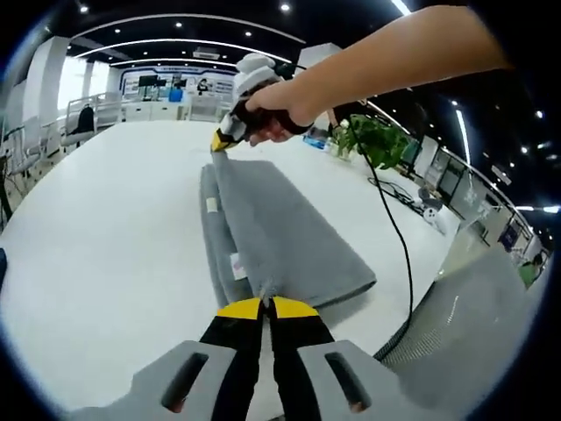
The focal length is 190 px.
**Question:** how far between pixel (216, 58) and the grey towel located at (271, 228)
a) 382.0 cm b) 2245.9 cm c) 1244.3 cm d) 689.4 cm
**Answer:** d

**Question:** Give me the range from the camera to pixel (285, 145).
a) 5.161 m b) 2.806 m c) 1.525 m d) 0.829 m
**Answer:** d

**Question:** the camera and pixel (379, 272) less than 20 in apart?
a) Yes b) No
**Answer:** a

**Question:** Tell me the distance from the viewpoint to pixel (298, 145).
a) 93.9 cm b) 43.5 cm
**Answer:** a

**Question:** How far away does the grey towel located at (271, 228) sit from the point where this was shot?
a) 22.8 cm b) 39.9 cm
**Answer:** a

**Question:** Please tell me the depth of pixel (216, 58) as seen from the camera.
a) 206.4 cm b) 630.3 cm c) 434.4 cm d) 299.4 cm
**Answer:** c

